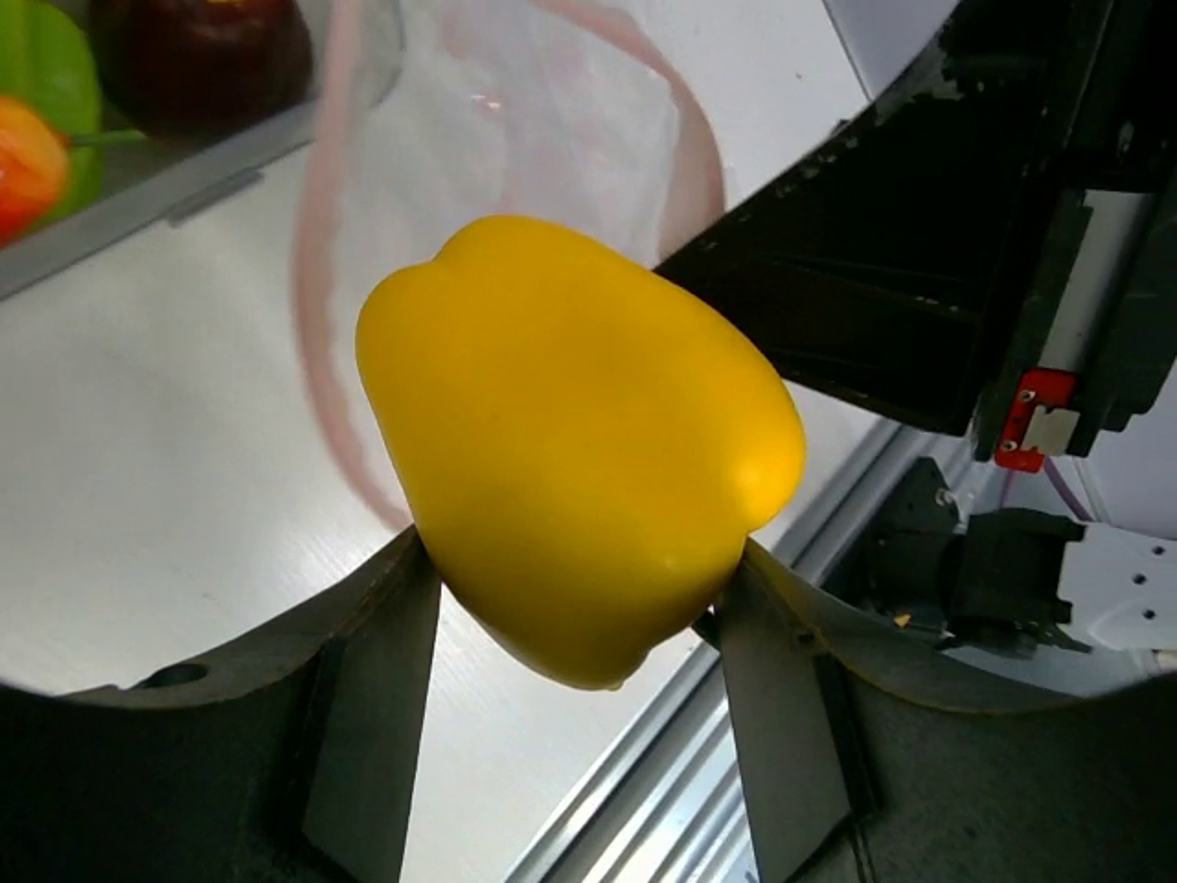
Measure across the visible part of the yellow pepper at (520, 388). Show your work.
Real size ≈ 8.2 cm
Edges: (403, 271), (720, 588)
Apparent size = √((720 − 403)² + (588 − 271)²) = 448 px
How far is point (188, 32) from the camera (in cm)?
24.1
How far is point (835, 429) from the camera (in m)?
0.534
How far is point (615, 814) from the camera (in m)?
0.420
